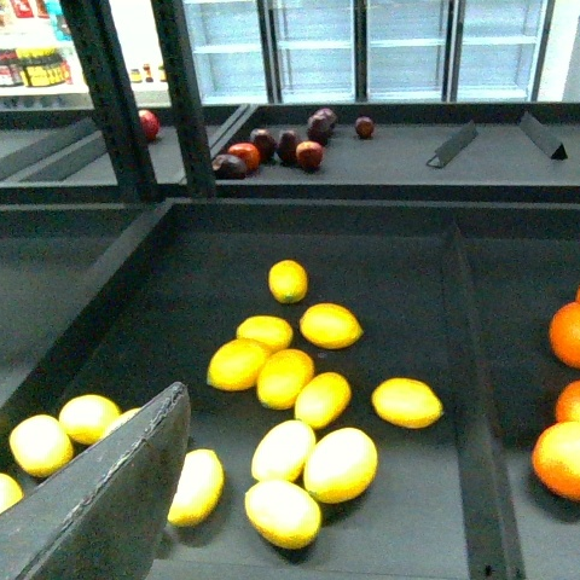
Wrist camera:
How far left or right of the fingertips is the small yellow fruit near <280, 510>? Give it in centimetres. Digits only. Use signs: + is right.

-7.0

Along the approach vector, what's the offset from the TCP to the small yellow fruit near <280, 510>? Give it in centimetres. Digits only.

20.9

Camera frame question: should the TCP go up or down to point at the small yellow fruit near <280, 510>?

down

